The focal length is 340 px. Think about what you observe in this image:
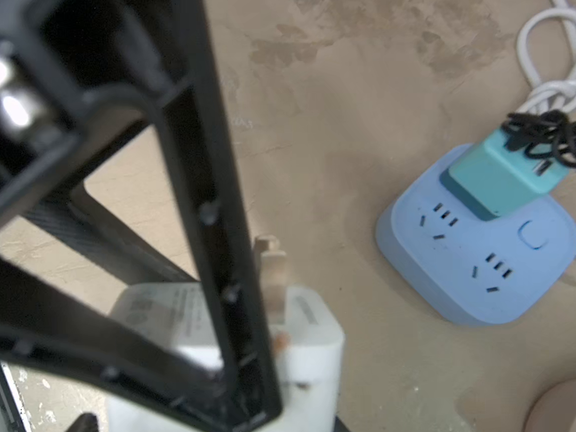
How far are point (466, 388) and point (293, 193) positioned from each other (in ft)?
0.556

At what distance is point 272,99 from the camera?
0.986 ft

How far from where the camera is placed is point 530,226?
0.859 ft

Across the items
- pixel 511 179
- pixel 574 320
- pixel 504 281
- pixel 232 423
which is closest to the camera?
pixel 232 423

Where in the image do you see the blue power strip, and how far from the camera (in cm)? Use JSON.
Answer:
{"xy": [475, 256], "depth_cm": 24.9}

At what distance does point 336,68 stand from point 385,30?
0.189 ft

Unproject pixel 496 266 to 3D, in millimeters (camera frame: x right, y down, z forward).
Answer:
(125, 32, 250)

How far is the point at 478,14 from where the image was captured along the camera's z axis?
0.360 m

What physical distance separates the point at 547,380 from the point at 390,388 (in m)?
0.102

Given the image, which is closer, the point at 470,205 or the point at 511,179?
the point at 511,179

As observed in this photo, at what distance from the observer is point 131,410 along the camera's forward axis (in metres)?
0.064

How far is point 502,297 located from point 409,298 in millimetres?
50

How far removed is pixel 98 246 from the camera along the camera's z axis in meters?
0.081

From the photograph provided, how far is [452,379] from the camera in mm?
252

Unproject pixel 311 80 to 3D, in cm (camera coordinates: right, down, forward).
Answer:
(1.5, -10.7, 31.3)

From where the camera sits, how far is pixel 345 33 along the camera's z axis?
333 millimetres

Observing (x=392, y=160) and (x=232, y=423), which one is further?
(x=392, y=160)

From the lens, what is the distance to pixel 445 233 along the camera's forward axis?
9.89 inches
